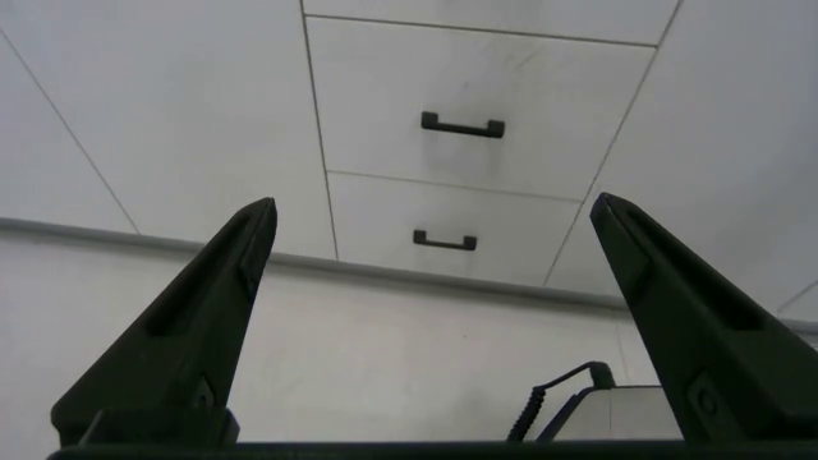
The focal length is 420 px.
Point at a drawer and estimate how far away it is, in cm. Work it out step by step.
Location: (518, 224)
Edge pixels: (334, 217), (560, 244)
Span in pixels = √((560 - 334)² + (244 - 217)²) = 228 px
Actual span ≈ 36.4 cm
Distance from the camera = focal length · actual span / span in pixels = 420 · 36.4 / 228 = 67.1 cm
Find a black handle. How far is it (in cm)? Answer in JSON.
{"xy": [495, 127], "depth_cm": 51.4}
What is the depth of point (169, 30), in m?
0.50
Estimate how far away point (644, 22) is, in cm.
42.0
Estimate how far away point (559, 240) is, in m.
0.66
